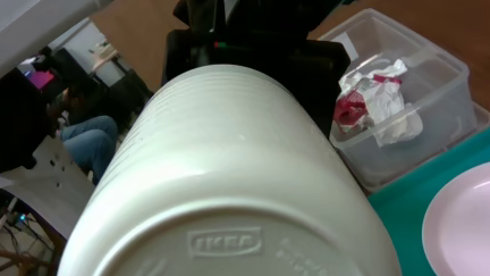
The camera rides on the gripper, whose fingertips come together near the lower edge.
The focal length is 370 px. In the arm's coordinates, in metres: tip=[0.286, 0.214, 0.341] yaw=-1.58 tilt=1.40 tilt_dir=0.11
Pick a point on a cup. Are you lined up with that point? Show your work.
Cup: at (229, 223)
Going straight down, the gripper lands at: (224, 272)
Gap right in the image ≈ 0.016 m
Gap up in the image ≈ -0.008 m (measured in the arm's xy plane; from this camera angle, the point appears above the landing spot)
Image right, in the arm's axes = (cos(yaw), sin(yaw)) = (cos(-1.58), sin(-1.58)) = (-0.009, -1.000)
Image up, in the arm's axes = (-sin(yaw), cos(yaw)) = (1.000, -0.009)
Move = gap right × image right + gap up × image up = 0.016 × (-0.009, -1.000) + (-0.008) × (1.000, -0.009) = (-0.008, -0.016) m
Target = tip + move = (0.286, 0.214) + (-0.008, -0.016) = (0.278, 0.198) m
Distance to move = √((-0.008)² + (-0.016)²) = 0.018 m
Lined up (within 0.02 m)? 0.018 < 0.02, so yes
